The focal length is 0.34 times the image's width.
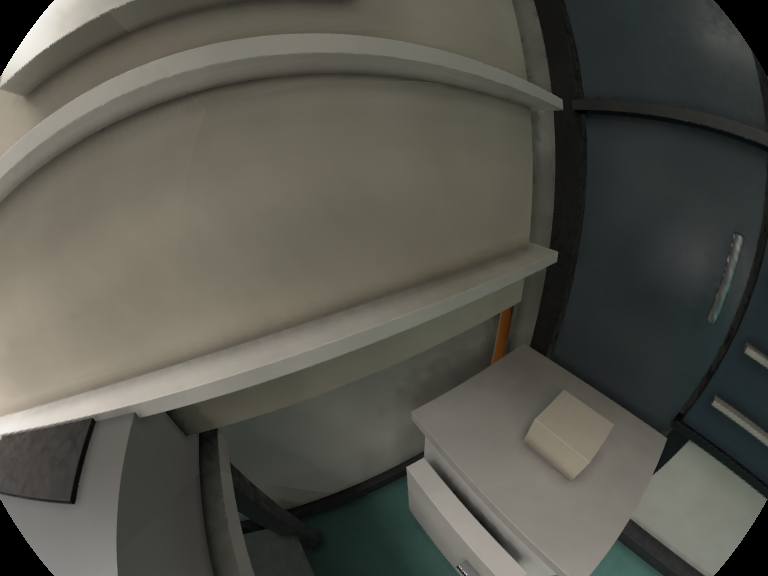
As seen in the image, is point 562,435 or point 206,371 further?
point 562,435

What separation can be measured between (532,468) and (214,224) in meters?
0.80

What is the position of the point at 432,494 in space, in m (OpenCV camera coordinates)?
(0.128, 0.543, 0.539)

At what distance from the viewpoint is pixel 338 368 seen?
0.47 meters

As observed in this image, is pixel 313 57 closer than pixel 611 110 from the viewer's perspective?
Yes

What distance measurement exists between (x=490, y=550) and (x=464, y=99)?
0.97 meters

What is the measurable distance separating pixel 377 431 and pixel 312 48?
1.02m

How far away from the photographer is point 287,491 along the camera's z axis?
2.538 feet

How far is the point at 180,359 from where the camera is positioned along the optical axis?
319 mm

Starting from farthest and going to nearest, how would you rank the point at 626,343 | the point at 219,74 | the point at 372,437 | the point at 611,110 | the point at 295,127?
1. the point at 372,437
2. the point at 626,343
3. the point at 611,110
4. the point at 295,127
5. the point at 219,74

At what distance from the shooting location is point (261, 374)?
32.3cm

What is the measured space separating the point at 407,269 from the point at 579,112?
2.100ft

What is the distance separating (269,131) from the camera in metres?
0.28

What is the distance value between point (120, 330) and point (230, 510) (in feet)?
1.16

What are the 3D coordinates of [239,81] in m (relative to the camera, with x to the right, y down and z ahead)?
(-0.185, -0.264, 0.228)

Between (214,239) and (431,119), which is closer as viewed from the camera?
(214,239)

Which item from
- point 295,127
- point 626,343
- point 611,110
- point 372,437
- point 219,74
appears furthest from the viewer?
point 372,437

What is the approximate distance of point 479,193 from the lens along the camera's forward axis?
18.92 inches

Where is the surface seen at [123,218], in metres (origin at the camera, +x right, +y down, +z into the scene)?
(-0.341, -0.091, 0.217)

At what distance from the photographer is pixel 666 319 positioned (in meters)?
0.40

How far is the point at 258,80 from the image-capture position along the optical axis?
0.790ft

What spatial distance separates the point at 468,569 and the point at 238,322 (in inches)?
33.45

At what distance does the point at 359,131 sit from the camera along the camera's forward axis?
1.095 feet
